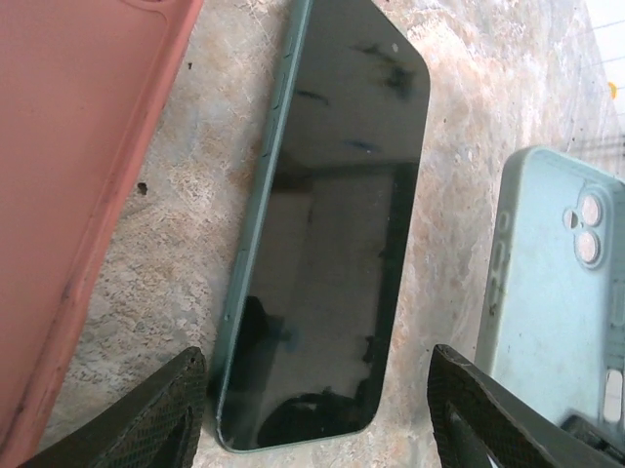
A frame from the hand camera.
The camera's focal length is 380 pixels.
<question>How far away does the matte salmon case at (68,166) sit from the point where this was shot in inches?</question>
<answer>2.9 inches.</answer>
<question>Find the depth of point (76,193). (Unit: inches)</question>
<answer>2.9 inches.</answer>
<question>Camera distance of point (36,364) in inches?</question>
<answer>2.8 inches.</answer>
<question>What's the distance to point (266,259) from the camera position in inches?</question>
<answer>4.1 inches.</answer>
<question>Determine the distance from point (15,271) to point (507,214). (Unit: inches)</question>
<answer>6.4 inches.</answer>
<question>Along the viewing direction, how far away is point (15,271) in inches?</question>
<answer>2.7 inches.</answer>
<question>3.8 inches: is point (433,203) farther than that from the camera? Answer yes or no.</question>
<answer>Yes.</answer>
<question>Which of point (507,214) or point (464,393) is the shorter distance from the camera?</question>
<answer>Point (464,393).</answer>
